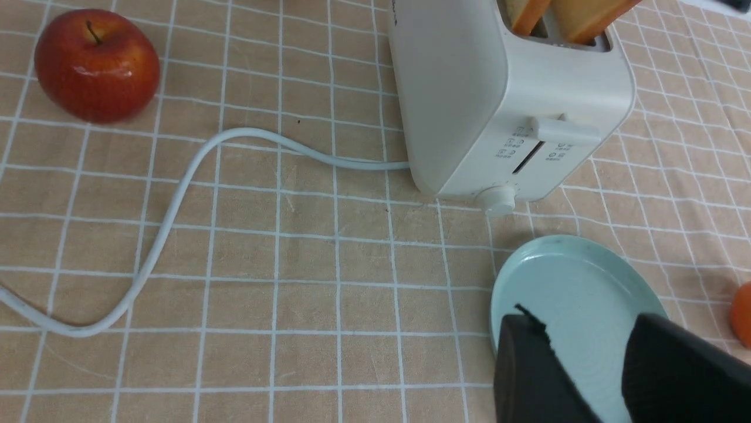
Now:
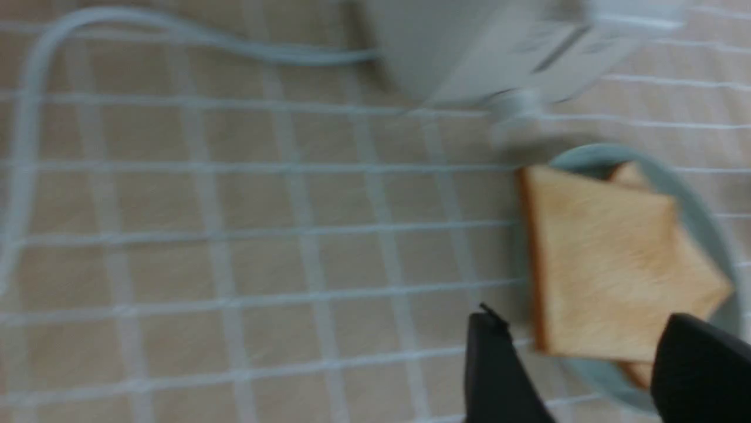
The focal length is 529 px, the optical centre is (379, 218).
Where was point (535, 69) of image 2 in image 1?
[512, 171]
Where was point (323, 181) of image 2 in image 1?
[365, 249]
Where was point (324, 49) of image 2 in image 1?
[369, 163]
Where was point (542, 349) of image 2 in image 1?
hidden
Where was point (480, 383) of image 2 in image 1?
on the gripper
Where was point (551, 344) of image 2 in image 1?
hidden
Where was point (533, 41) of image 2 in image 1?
[502, 152]
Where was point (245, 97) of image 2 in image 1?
[315, 192]
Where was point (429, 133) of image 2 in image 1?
[443, 222]
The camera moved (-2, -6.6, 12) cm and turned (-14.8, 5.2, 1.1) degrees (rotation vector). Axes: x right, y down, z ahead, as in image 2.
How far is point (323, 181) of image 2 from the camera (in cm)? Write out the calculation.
Match in image 1: (365, 249)
Lens distortion: small
With the camera's turn undone = (365, 249) rotated by (14.8, -5.2, -1.1) degrees = (315, 111)
Shift in y = 111 − 181 = -70 px
Pixels from centre = 111 − 218 = -107 px
Depth = (focal length × move down − pixels from centre × move ahead) ÷ shift = (529 × (-6.6) − (-107) × 12) ÷ (-70) = (-3491.4 − (-1284)) ÷ (-70) = -2207.4 ÷ (-70) = 31.5 cm
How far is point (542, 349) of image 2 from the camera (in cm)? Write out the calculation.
Match in image 1: hidden, so can't triangulate
Depth ≈ 32.3 cm
